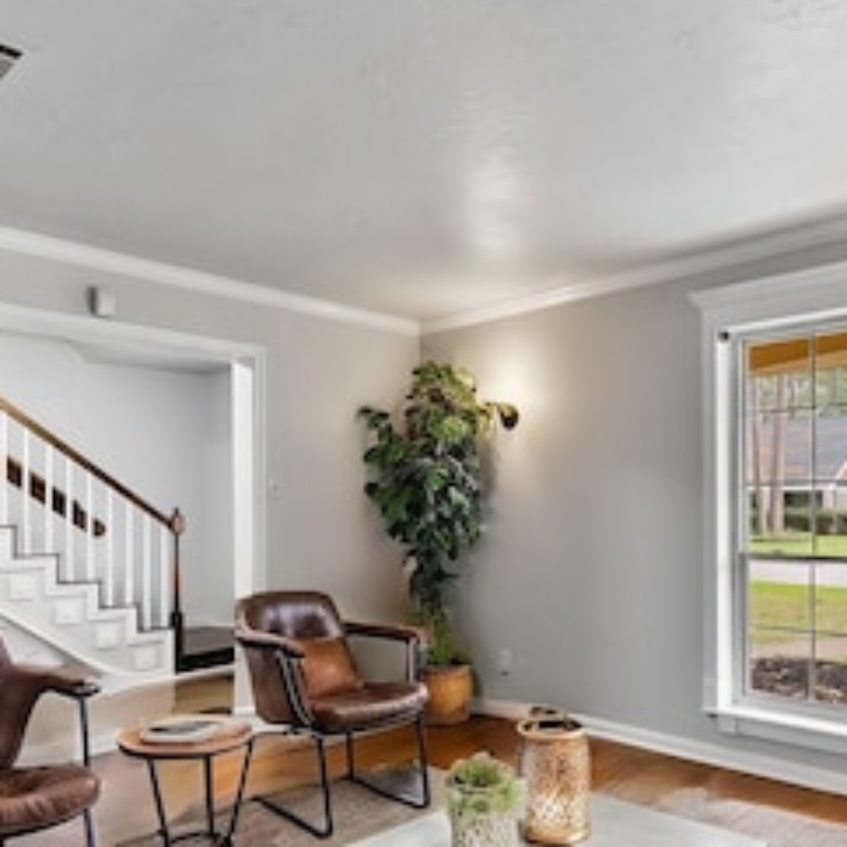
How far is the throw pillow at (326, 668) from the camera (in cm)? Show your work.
Opposite edges: (300, 671), (356, 662)
Actual size ≈ 25.6 cm
Apparent size = √((356 − 300)² + (671 − 662)²) = 57 px
Focal length ≈ 850 px
Depth = focal length × actual size / apparent size = 850 × 25.6 / 57 = 381.8 cm
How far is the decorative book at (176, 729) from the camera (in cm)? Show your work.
Opposite edges: (143, 731), (218, 726)
Actual size ≈ 25.8 cm
Apparent size = √((218 − 143)² + (731 − 726)²) = 75 px
Depth = focal length × actual size / apparent size = 850 × 25.8 / 75 = 292.4 cm
